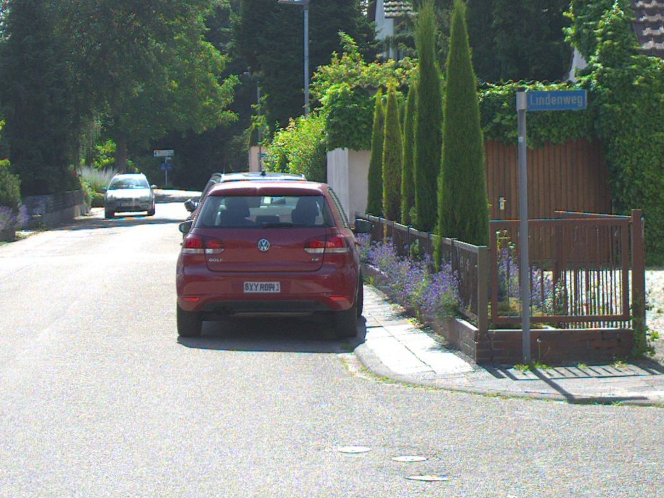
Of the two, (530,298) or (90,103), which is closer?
(530,298)

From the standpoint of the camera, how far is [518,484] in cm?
1061

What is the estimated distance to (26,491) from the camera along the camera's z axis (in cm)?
1044

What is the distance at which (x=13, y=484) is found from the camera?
10.6m

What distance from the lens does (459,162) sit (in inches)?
852

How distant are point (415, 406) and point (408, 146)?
11.8m

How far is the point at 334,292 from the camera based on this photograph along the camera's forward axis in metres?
19.6

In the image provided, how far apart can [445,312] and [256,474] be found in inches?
304

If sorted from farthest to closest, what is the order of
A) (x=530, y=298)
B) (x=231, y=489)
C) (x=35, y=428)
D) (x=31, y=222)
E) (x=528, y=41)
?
(x=528, y=41) > (x=31, y=222) > (x=530, y=298) > (x=35, y=428) > (x=231, y=489)

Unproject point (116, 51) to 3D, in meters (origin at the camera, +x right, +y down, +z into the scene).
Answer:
(-7.11, -6.47, 69.22)

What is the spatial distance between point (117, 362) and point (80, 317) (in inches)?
208

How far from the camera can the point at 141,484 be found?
10628mm

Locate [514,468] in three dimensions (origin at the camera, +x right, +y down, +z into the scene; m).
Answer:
(0.96, 1.15, 11.18)

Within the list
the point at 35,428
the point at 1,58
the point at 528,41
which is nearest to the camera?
the point at 35,428

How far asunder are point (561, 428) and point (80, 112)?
5438 cm

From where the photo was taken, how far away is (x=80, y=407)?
46.0ft

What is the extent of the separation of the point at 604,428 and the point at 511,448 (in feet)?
3.83

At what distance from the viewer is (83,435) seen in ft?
41.4

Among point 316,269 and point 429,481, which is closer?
point 429,481

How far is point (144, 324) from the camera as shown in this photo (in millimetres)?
21776

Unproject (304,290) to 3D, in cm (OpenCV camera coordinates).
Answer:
(-25, 38, 1965)

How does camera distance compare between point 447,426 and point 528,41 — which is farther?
point 528,41

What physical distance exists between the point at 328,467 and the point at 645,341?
6073 millimetres
